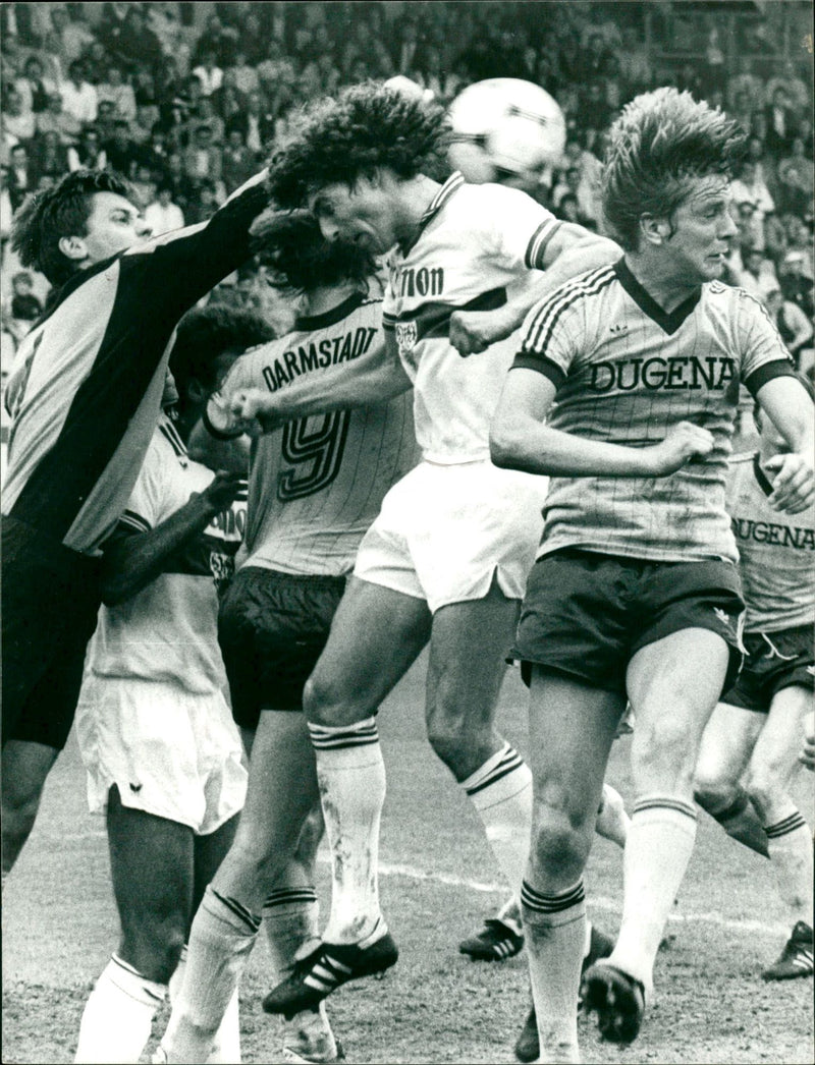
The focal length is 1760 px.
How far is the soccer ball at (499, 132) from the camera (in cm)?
456.6
